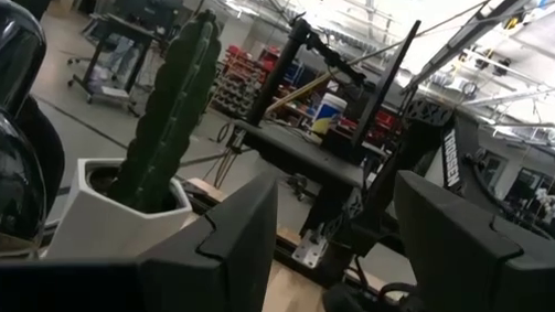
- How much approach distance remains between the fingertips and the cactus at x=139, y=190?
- 25.9 centimetres
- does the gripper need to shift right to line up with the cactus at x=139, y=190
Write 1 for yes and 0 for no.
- 0
